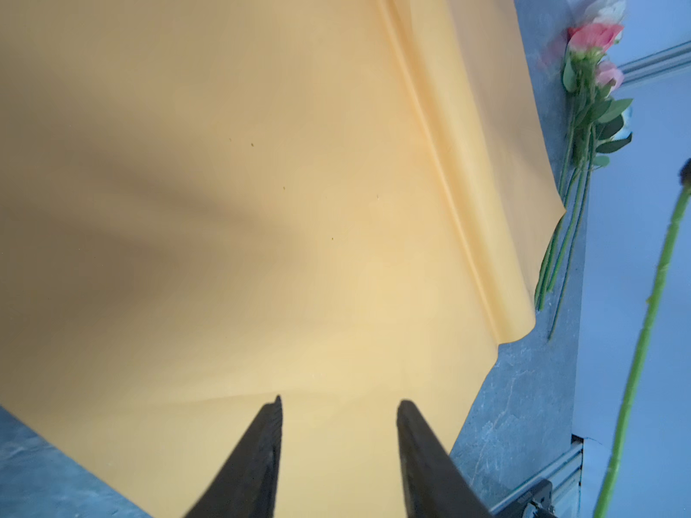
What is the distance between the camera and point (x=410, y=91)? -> 0.234 m
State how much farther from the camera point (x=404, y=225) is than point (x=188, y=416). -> 0.096 m
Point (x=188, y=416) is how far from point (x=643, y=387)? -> 0.759 m
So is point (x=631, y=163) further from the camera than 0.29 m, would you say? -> yes
